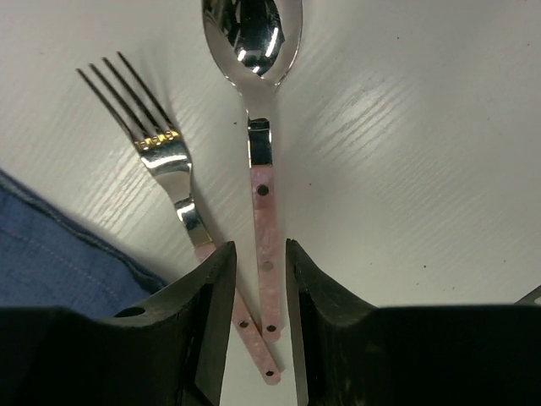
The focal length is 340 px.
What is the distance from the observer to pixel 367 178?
0.587 feet

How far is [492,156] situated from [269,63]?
129 mm

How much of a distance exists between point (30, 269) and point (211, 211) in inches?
4.42

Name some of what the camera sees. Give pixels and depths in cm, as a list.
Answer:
- fork [165, 152]: 16.9 cm
- spoon [258, 110]: 16.5 cm

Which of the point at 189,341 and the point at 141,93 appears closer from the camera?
the point at 189,341

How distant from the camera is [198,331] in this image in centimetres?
7.8

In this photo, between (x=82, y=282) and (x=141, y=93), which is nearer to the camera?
(x=141, y=93)

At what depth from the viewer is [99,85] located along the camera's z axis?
159mm

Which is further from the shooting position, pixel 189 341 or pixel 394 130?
pixel 394 130

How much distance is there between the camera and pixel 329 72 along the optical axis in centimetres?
16.0

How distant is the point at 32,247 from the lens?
0.185 metres

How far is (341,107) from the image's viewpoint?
166mm

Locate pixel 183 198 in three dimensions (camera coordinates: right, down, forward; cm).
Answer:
(-4.7, -0.4, 17.8)

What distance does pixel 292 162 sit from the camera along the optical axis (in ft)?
0.575

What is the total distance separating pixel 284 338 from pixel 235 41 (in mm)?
177

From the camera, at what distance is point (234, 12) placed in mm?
135

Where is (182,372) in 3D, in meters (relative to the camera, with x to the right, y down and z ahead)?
(-0.018, 0.033, 0.065)

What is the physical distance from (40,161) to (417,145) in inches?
7.72
